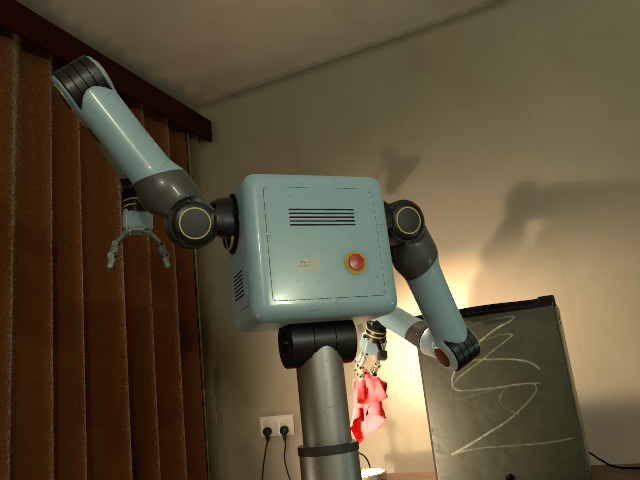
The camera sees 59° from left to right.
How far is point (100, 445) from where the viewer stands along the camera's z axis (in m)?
2.064

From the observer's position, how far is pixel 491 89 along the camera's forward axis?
2401mm

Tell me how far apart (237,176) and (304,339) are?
6.142 feet

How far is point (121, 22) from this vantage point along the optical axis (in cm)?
231.6

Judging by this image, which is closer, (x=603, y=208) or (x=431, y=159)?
(x=603, y=208)

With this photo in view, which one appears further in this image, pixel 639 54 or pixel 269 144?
pixel 269 144

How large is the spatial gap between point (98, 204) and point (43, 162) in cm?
28.9

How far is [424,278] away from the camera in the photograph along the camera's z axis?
4.317ft

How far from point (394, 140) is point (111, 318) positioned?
1410mm

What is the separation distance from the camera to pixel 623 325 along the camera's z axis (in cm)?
204.5

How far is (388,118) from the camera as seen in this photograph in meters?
2.578

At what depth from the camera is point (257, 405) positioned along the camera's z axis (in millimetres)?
2599

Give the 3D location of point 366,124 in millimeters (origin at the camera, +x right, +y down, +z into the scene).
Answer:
(215, -534, 2619)

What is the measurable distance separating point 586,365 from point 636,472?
52.5cm

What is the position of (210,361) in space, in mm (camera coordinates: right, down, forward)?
(-518, 575, 2681)

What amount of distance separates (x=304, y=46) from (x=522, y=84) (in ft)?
3.229

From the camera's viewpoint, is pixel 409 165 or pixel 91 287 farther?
pixel 409 165

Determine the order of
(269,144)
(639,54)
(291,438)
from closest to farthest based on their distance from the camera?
(639,54) → (291,438) → (269,144)

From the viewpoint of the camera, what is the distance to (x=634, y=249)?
207.3 cm

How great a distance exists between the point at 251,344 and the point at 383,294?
5.377ft

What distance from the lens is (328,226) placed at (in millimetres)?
1136

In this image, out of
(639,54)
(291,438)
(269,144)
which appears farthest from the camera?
(269,144)

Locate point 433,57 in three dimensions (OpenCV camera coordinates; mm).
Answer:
(508, -818, 2538)
